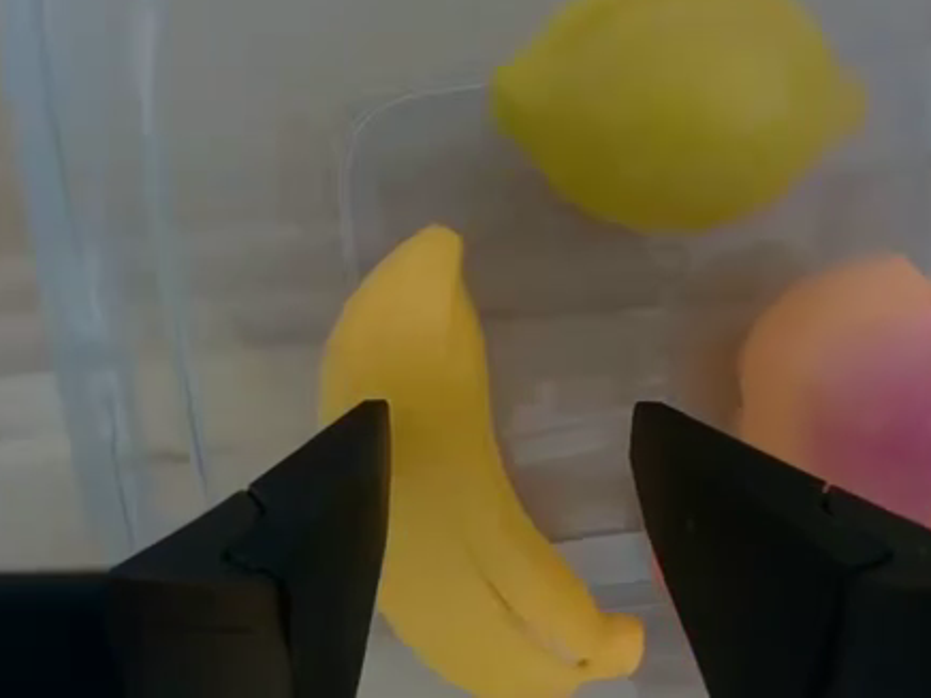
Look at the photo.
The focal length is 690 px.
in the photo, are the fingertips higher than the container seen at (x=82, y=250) No.
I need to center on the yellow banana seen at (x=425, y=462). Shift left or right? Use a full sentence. For alignment with the yellow banana seen at (x=425, y=462), the direction of travel is left.
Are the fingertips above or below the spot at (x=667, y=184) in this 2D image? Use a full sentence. The fingertips appear below the spot at (x=667, y=184) in the 2D image.
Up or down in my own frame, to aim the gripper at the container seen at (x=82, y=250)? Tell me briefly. The gripper should go up.
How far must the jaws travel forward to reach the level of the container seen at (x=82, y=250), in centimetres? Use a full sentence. For the fingertips to be even with the container seen at (x=82, y=250), the arm must advance 4 centimetres.
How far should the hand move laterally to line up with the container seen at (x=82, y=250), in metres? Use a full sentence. Compared with the fingertips, the container seen at (x=82, y=250) sits off to the side by 0.08 metres to the left.
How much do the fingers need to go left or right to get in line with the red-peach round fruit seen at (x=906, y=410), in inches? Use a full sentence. Centering the tool tip on the red-peach round fruit seen at (x=906, y=410) calls for a sideways translation of 2 inches to the right.
